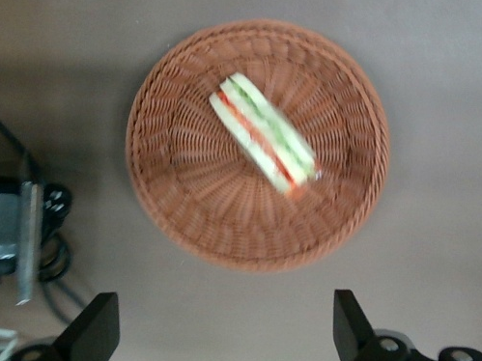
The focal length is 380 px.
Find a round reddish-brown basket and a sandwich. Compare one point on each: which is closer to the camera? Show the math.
Round reddish-brown basket: at (171, 197), depth ≈ 46.1 cm
Sandwich: at (264, 134), depth ≈ 37.4 cm
Depths: 37.4 < 46.1
Answer: sandwich
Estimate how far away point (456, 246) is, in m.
0.519
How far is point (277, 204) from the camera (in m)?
0.483
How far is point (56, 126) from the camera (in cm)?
45.8
